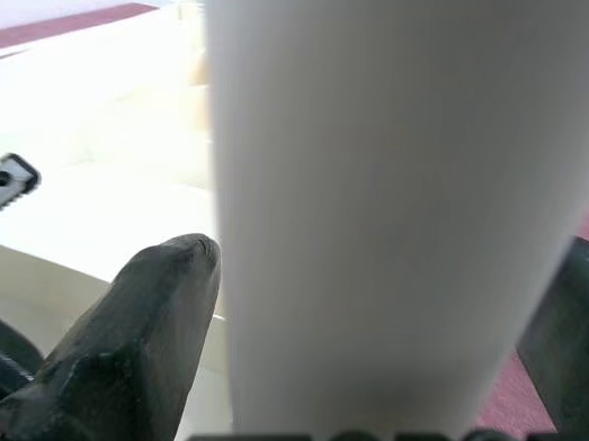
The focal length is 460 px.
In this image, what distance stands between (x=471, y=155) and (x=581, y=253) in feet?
0.14

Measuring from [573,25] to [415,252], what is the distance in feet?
0.10

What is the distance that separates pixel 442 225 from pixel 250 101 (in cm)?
2.8

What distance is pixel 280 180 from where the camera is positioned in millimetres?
58

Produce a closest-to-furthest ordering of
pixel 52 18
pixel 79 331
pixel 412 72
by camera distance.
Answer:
pixel 412 72, pixel 79 331, pixel 52 18

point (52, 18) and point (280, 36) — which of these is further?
point (52, 18)

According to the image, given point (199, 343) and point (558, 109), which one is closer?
point (558, 109)

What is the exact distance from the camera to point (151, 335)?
0.07 m

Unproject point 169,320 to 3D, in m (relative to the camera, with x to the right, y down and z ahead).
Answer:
(-0.019, 0.015, 0.070)

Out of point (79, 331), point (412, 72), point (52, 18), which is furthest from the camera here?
point (52, 18)

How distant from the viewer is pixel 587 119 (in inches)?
2.60

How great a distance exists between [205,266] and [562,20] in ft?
0.23

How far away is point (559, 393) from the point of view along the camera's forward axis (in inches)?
2.87

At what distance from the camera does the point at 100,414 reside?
59 millimetres

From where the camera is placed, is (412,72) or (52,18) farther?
(52,18)

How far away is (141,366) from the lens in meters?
0.06

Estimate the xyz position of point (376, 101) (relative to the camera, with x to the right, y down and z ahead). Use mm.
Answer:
(9, -12, 47)

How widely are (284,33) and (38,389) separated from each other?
0.05 m

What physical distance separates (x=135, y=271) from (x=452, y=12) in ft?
0.20

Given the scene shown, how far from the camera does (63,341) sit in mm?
64

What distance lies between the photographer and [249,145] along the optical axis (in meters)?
0.06

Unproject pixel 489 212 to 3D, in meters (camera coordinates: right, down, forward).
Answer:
(0.023, -0.001, 0.053)

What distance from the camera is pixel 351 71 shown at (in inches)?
1.80
